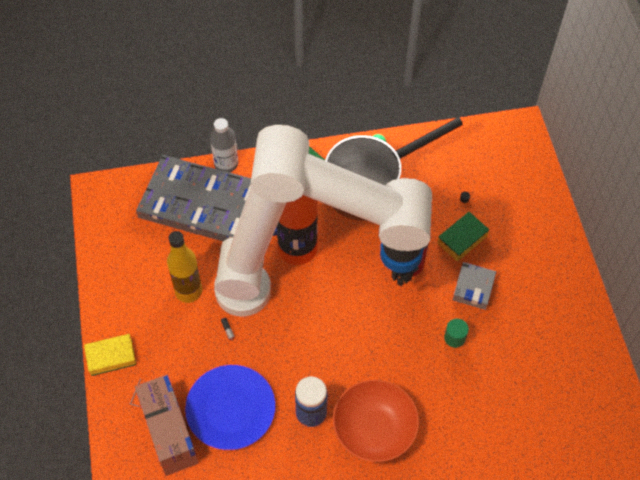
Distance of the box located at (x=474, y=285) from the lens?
Somewhere near 2.16 m.

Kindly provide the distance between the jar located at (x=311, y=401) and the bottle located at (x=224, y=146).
About 0.64 m.

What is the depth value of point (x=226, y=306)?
It's 2.13 m away.

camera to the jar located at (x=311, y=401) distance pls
The jar located at (x=311, y=401) sits about 1.93 m away.

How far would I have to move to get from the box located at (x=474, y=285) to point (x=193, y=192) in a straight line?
Somewhere around 0.66 m.

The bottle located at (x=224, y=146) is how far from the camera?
Estimated at 2.25 m.

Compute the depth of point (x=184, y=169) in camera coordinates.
That's 2.30 m.

